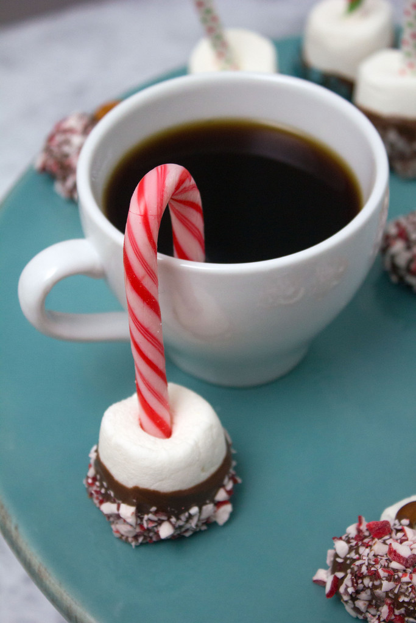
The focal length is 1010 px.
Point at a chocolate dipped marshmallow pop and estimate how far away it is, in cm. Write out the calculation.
Pixel: (160, 420)
Endpoints: (160, 167), (160, 538)
Size in pixels = 538 - 167 = 371 px
Actual size ≈ 8.9 cm
Depth = focal length · actual size / size in pixels = 1010 · 8.9 / 371 = 24.2 cm
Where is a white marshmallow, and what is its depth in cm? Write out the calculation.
Pixel: (159, 452)
Endpoints: (98, 449), (225, 438)
Size in pixels = √((225 - 98)² + (449 - 438)²) = 127 px
Actual size ≈ 3.0 cm
Depth = focal length · actual size / size in pixels = 1010 · 3.0 / 127 = 23.9 cm
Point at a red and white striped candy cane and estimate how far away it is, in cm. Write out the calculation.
Pixel: (148, 284)
Endpoints: (144, 430), (166, 164)
Size in pixels = √((166 - 144)² + (430 - 164)²) = 267 px
Actual size ≈ 6.2 cm
Depth = focal length · actual size / size in pixels = 1010 · 6.2 / 267 = 23.5 cm
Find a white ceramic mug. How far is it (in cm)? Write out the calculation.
Pixel: (213, 294)
Endpoints: (49, 334), (380, 142)
Size in pixels = √((380 - 49)² + (334 - 142)²) = 383 px
Actual size ≈ 9.6 cm
Depth = focal length · actual size / size in pixels = 1010 · 9.6 / 383 = 25.3 cm
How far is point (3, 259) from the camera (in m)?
0.309
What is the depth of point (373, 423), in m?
0.265
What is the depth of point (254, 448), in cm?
26.3
